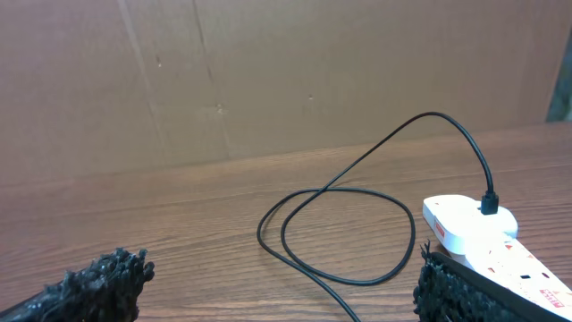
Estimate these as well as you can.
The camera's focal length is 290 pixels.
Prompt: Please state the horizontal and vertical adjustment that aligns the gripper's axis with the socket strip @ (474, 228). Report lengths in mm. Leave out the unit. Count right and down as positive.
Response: [184, 106]

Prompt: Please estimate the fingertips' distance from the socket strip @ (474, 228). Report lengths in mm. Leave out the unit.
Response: 263

